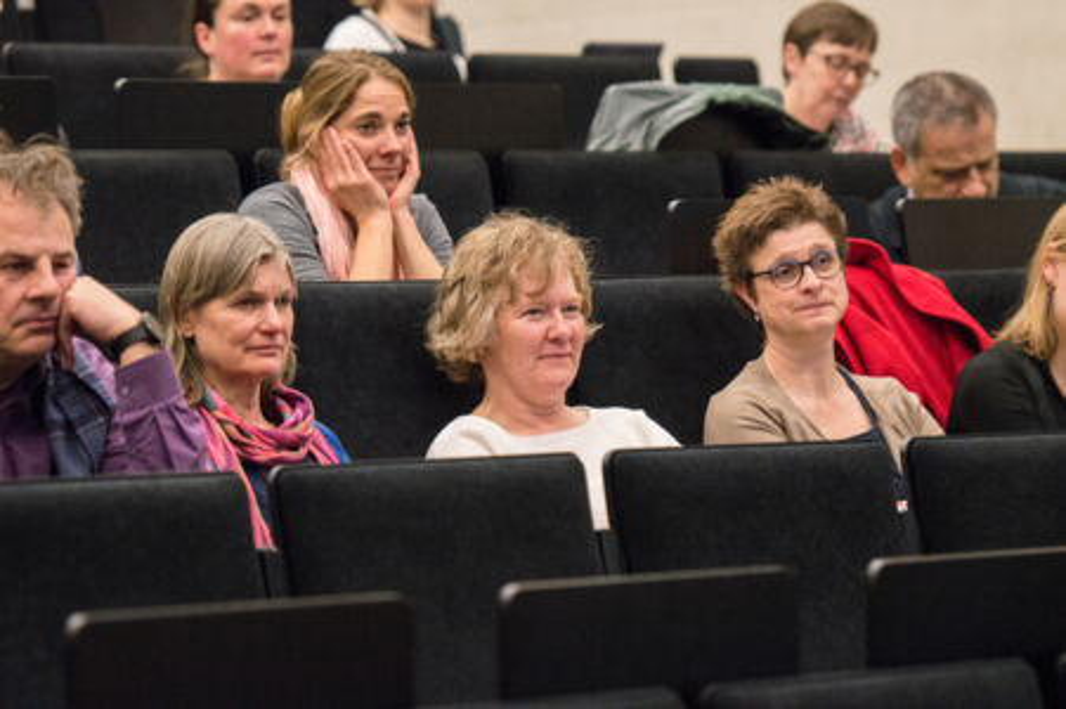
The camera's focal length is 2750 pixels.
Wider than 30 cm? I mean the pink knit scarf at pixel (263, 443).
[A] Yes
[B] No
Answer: B
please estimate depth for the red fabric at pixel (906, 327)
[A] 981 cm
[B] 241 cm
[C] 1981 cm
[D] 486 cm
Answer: D
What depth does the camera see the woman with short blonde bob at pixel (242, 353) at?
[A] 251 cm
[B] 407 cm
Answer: B
